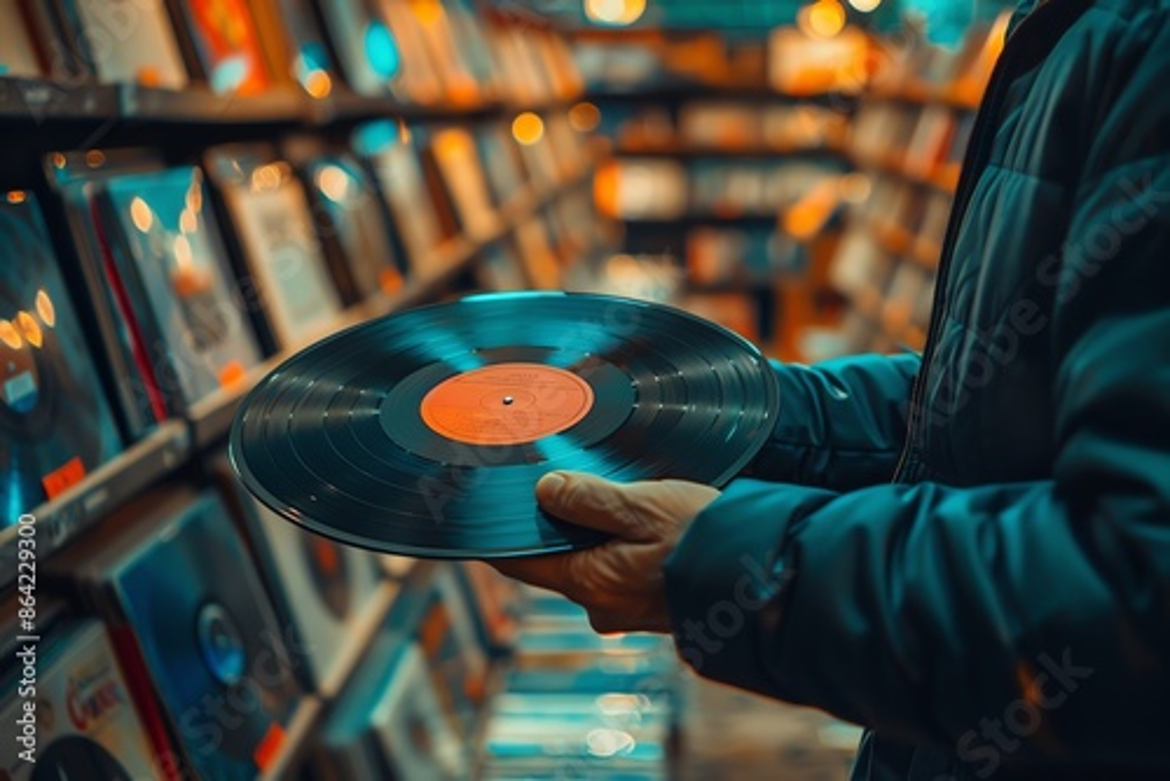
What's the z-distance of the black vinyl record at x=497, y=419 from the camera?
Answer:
84.8cm.
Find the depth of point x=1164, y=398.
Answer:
65.9cm.
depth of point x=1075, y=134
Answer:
72.7cm.
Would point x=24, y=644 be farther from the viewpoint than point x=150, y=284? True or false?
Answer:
False.
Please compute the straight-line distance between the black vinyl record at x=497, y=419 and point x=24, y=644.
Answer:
33.6cm.
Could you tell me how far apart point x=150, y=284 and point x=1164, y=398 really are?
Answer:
71.2cm.
